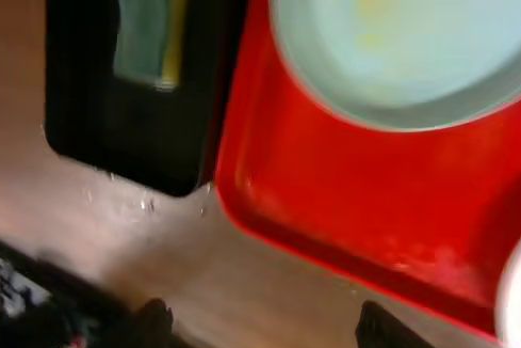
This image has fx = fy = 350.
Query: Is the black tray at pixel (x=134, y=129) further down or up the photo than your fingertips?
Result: up
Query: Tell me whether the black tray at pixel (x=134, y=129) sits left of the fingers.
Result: yes
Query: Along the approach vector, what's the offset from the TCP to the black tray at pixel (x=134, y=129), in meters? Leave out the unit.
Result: 0.270
